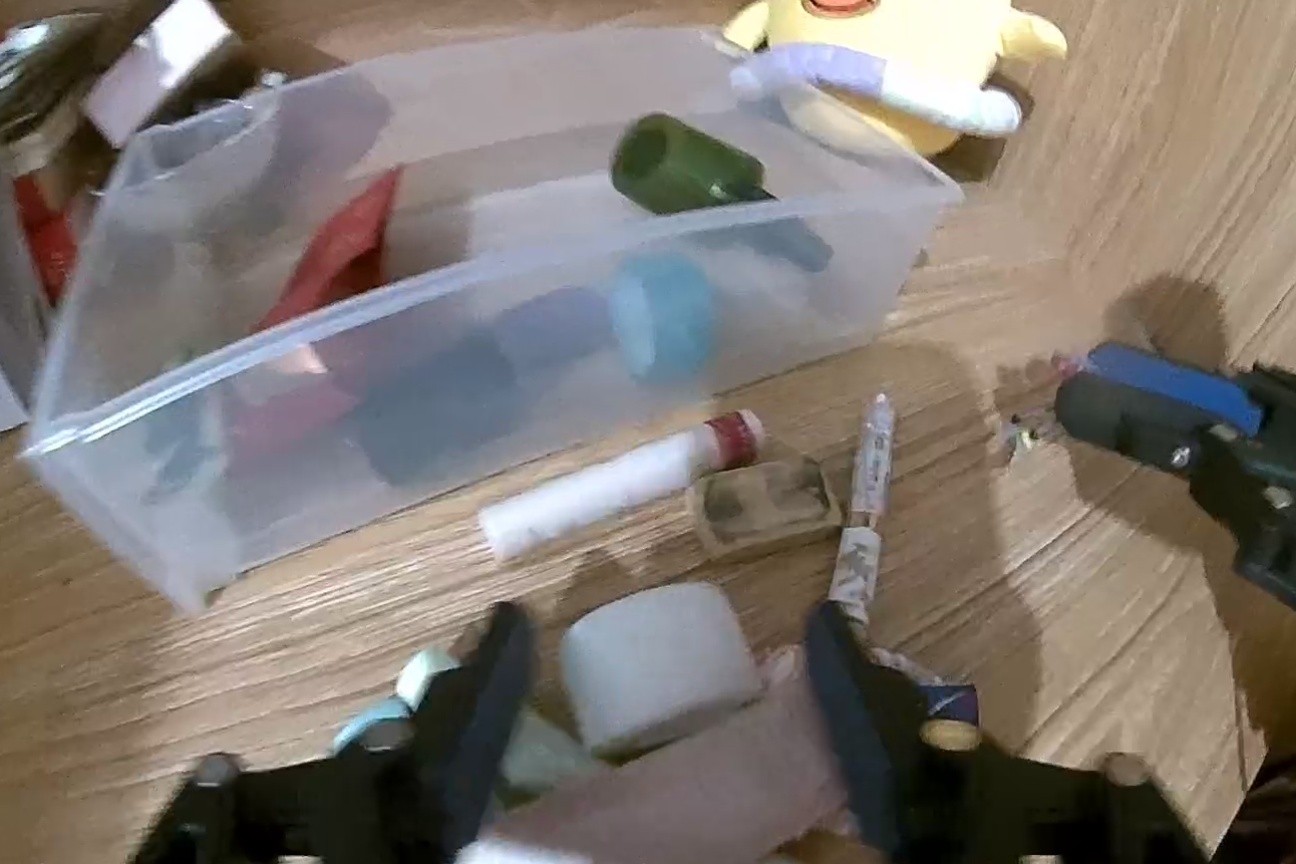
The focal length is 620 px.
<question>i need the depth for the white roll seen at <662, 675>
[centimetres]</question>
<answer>Depth: 11.2 cm.</answer>
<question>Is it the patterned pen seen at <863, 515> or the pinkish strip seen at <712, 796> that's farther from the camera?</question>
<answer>My answer is the patterned pen.</answer>
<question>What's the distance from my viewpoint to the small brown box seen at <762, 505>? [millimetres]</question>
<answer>Around 168 mm.</answer>
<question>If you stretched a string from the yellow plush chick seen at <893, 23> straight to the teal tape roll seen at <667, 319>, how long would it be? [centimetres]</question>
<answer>Best guess: 23.8 cm.</answer>
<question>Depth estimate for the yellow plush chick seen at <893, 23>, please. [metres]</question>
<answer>I'd say 0.244 m.</answer>
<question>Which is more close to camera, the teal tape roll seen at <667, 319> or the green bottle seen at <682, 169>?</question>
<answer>The nearer one is the teal tape roll.</answer>
